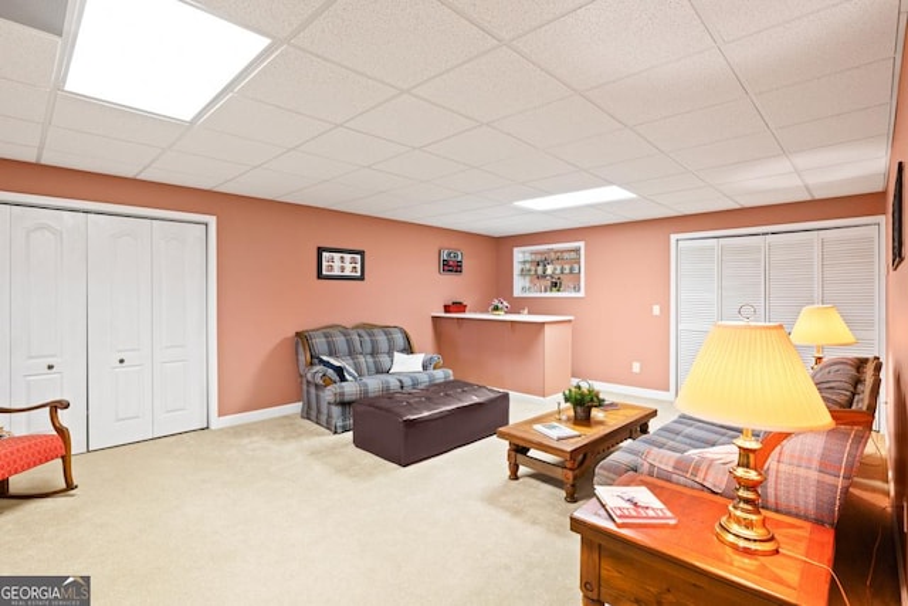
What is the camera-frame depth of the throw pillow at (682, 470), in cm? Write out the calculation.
Opposite edges: (640, 461), (732, 470)
Physical size across the view ≈ 37.4 cm
Size in the image = √((732 - 640)² + (470 - 461)²) = 92 px
Focal length ≈ 450 px
Distance from the camera = focal length × physical size / size in the image = 450 × 37.4 / 92 = 182.9 cm
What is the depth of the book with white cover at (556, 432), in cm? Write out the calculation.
Opposite edges: (532, 426), (580, 434)
Physical size across the view ≈ 33.1 cm
Size in the image = √((580 - 532)² + (434 - 426)²) = 49 px
Distance from the camera = focal length × physical size / size in the image = 450 × 33.1 / 49 = 304.0 cm
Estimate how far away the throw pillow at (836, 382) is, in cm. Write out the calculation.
Opposite edges: (836, 357), (836, 408)
Physical size across the view ≈ 29.4 cm
Size in the image = 408 - 357 = 51 px
Distance from the camera = focal length × physical size / size in the image = 450 × 29.4 / 51 = 259.4 cm
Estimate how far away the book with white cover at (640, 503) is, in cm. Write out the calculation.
Opposite edges: (594, 487), (676, 522)
Physical size across the view ≈ 30.8 cm
Size in the image = √((676 - 594)² + (522 - 487)²) = 89 px
Distance from the camera = focal length × physical size / size in the image = 450 × 30.8 / 89 = 155.7 cm
